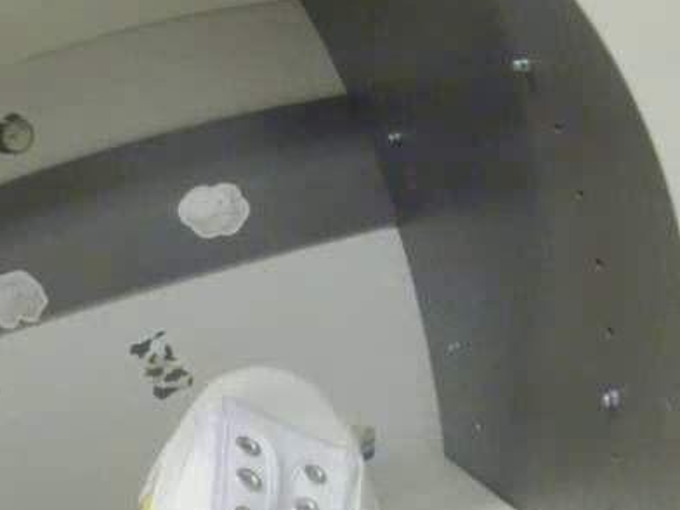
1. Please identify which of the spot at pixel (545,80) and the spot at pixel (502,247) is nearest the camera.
the spot at pixel (545,80)
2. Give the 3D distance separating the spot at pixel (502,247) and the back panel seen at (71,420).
267mm
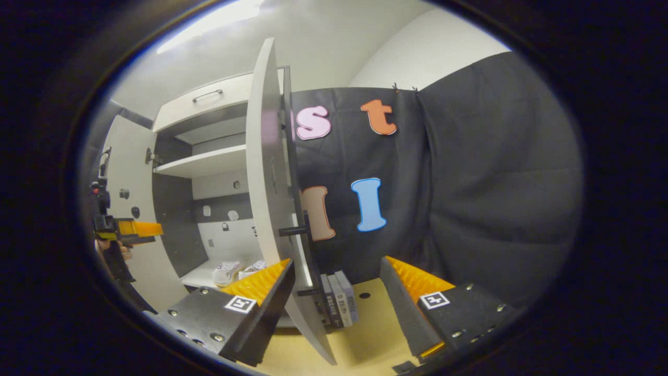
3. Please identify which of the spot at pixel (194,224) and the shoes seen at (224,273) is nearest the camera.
the shoes seen at (224,273)
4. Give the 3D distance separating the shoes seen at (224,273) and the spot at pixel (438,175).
1113mm
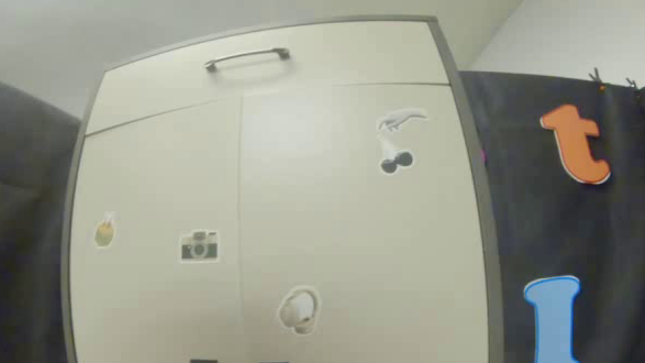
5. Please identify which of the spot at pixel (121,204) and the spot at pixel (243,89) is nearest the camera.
the spot at pixel (121,204)
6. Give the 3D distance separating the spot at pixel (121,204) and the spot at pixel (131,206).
17mm
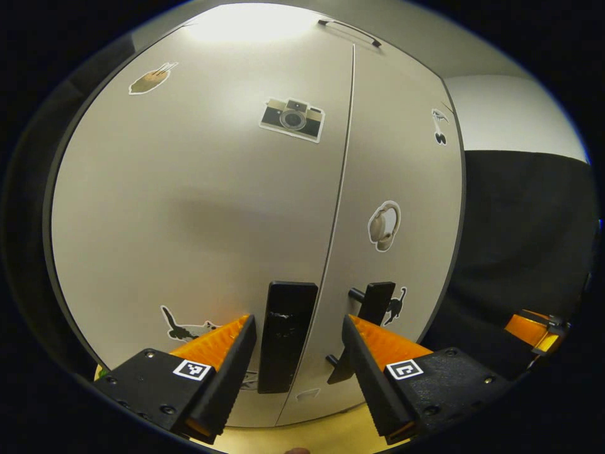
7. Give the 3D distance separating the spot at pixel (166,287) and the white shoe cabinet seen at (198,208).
68mm
